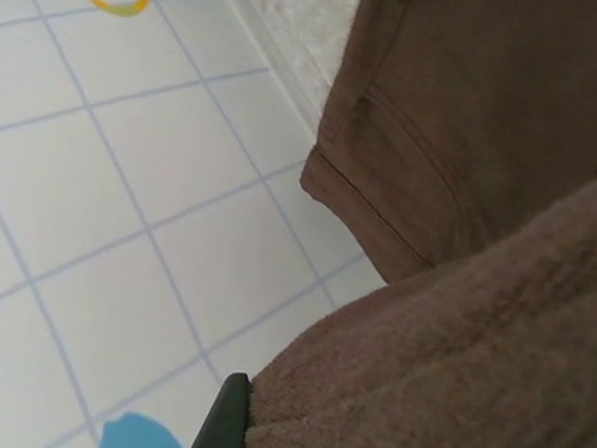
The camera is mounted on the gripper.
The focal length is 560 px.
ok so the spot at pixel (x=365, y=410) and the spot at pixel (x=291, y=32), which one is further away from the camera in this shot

The spot at pixel (x=291, y=32)

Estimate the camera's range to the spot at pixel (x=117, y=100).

37.1 centimetres

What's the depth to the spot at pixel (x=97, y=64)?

37.3 centimetres

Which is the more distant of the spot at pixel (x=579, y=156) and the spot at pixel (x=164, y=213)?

The spot at pixel (x=164, y=213)

